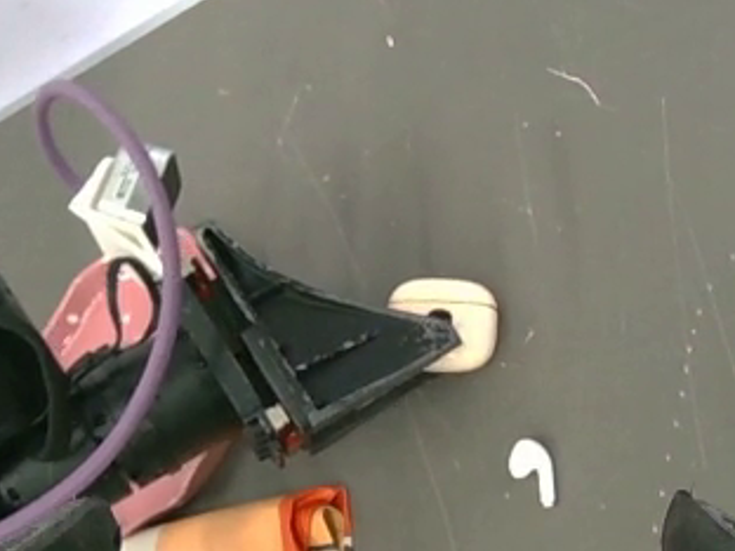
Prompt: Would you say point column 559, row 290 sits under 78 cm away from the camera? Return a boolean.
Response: True

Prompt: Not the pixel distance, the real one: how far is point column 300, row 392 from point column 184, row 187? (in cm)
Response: 29.1 cm.

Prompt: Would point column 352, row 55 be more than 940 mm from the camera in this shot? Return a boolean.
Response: False

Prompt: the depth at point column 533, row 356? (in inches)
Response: 17.1 in.

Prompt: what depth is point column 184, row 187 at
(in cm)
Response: 64.1 cm.

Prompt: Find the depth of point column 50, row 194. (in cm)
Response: 74.0 cm.

